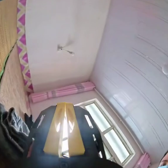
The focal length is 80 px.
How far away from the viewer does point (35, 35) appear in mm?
1545

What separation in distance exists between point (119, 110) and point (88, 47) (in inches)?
90.04

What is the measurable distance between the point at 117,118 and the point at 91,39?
270.1cm

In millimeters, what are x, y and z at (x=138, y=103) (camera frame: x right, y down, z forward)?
(1595, 465, 2115)

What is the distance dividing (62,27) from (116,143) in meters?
3.590

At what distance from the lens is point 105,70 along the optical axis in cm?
291.1

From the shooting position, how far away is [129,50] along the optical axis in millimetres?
2152

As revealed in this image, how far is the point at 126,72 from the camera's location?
2343 millimetres

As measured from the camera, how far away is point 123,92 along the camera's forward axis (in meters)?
2.481

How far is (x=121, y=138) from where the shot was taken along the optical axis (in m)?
2.221

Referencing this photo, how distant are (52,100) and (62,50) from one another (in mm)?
1507

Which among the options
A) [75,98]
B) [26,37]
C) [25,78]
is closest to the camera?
[26,37]

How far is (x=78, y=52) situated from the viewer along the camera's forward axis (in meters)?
2.512

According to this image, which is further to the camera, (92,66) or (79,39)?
(92,66)

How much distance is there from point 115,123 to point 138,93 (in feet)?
3.867

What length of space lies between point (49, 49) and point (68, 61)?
2.217 ft

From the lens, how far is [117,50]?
242.3 centimetres

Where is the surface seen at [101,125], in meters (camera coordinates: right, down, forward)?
(0.612, 1.313, 2.478)

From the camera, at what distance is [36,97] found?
215.7 cm

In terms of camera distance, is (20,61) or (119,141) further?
(119,141)

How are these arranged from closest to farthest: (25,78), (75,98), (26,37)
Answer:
(26,37), (25,78), (75,98)

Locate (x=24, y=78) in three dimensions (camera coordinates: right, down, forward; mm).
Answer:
(-1607, -235, 1924)
